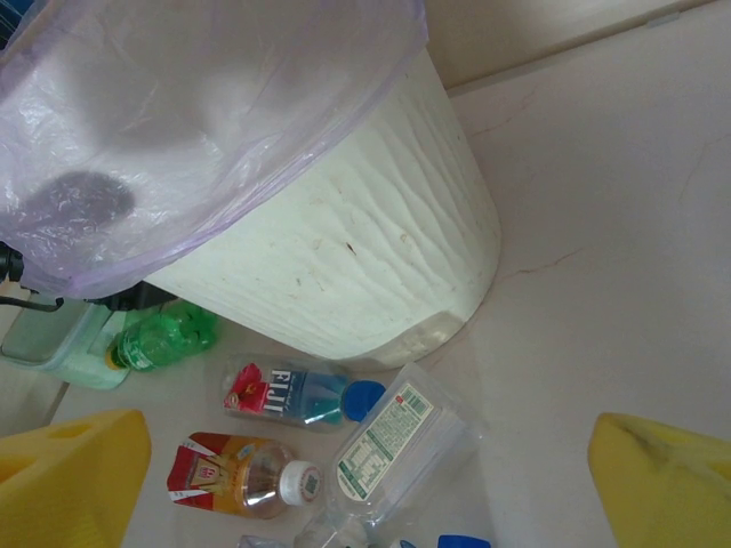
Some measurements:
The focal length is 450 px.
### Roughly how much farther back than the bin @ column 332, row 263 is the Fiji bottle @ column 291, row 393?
10.7cm.

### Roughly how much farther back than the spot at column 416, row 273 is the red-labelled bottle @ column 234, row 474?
5.5cm.

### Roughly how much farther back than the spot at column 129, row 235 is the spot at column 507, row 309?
16.9cm.

